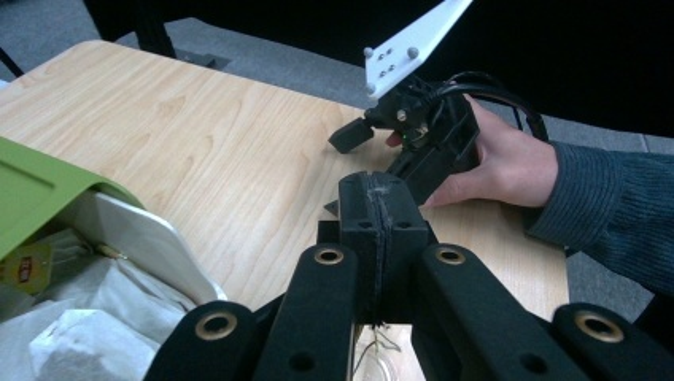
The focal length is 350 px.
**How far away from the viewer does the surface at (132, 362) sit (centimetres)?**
about 17.4 centimetres

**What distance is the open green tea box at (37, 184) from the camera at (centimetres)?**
about 15.1 centimetres

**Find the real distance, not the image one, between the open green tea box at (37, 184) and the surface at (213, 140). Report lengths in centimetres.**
about 20.9 centimetres

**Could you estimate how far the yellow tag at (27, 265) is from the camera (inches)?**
about 7.6 inches

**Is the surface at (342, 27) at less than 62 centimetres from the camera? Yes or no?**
no

